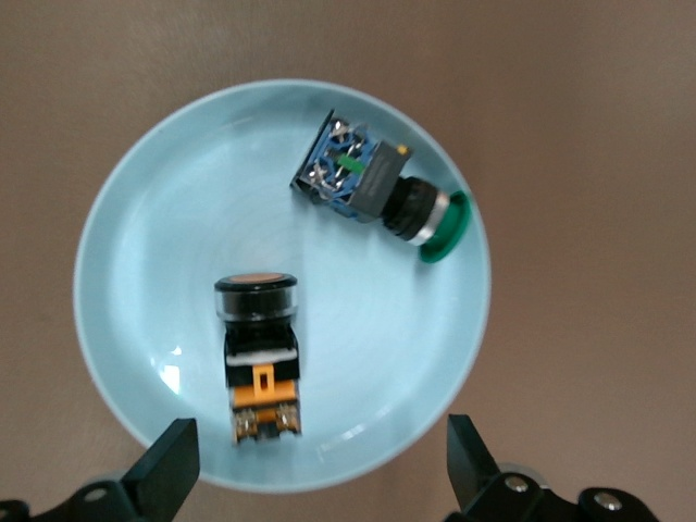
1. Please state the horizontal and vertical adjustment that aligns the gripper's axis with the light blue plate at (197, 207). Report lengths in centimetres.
Left: 5.9 centimetres, then up: 8.6 centimetres
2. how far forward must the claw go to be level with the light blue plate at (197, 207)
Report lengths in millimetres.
Approx. 31 millimetres
